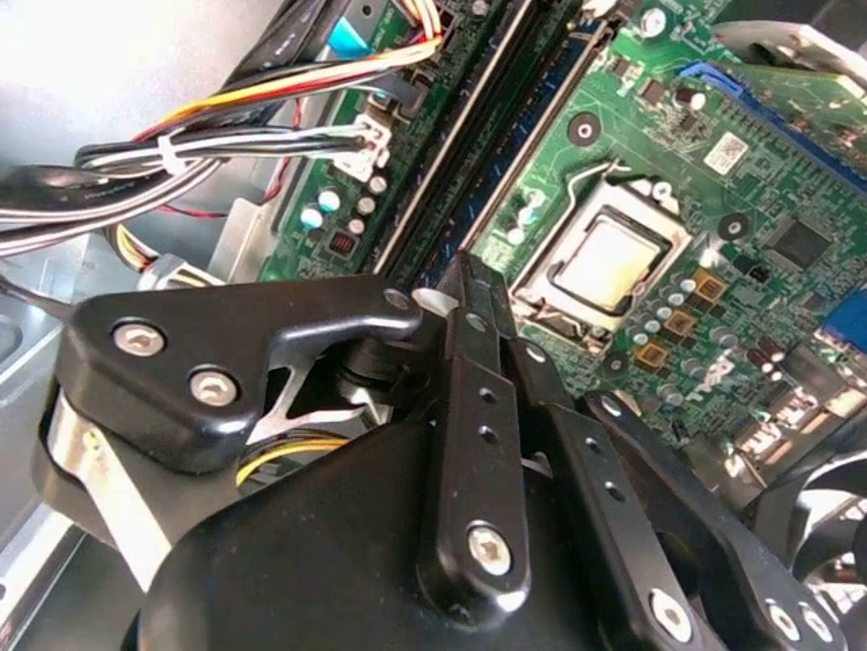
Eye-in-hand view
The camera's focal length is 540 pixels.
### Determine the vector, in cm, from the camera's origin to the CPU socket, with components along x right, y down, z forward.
[7.2, -3.0, 21.2]

